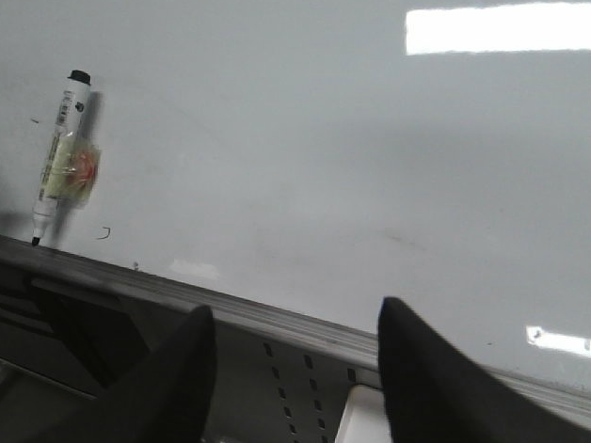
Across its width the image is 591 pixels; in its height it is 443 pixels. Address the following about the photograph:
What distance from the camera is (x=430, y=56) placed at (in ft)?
0.880

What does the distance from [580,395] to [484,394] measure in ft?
0.682

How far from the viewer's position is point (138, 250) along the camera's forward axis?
0.333 m

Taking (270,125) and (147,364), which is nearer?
(147,364)

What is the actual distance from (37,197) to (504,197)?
325mm

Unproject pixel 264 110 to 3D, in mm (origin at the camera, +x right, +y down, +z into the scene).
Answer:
(-20, -74, 304)

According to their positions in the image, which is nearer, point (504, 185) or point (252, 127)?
point (504, 185)

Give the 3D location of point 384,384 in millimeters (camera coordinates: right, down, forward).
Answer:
(21, 38, 110)

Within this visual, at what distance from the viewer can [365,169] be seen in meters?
0.279

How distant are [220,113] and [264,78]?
0.128ft

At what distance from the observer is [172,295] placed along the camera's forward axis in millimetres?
315

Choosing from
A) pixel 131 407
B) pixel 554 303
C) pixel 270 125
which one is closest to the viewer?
pixel 131 407

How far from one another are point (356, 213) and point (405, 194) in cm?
3.1

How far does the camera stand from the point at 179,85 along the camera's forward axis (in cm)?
32.9

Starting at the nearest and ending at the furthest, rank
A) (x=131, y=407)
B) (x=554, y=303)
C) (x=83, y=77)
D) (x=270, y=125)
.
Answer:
(x=131, y=407), (x=554, y=303), (x=270, y=125), (x=83, y=77)

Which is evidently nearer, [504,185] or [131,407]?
[131,407]

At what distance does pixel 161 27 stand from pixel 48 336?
453 millimetres

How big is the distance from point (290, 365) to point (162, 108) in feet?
0.809

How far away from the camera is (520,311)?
0.809 ft

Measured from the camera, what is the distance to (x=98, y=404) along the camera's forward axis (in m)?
0.073

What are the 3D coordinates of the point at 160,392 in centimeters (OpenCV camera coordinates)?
(-2.2, 2.7, 7.5)

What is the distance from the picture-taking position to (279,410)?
50.7 centimetres

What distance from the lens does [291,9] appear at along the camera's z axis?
0.300 meters
